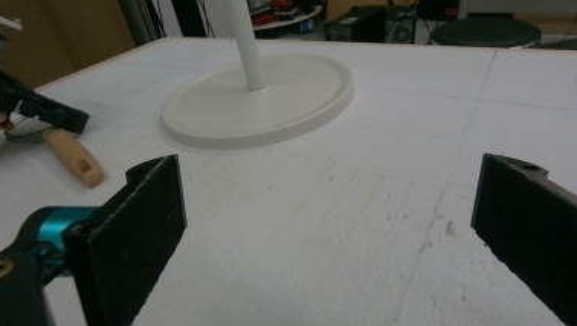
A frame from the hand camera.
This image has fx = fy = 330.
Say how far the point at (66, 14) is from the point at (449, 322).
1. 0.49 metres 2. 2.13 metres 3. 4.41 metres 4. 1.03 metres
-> 2
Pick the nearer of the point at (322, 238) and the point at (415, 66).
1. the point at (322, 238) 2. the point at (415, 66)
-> 1
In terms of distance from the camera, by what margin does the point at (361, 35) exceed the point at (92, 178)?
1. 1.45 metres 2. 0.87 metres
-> 1
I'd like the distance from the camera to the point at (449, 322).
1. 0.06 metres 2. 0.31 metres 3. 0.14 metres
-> 3
